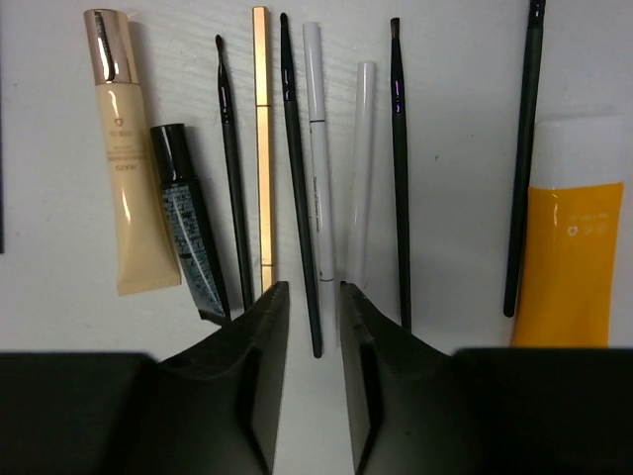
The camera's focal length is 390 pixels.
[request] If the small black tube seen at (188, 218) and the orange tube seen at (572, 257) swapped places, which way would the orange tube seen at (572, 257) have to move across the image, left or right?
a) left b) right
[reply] a
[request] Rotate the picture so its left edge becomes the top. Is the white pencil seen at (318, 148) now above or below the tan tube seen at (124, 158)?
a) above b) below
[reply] b
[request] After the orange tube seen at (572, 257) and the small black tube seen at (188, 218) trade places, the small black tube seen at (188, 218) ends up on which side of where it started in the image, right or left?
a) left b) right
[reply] b
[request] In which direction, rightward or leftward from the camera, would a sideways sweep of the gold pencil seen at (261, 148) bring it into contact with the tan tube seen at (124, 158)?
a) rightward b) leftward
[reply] b
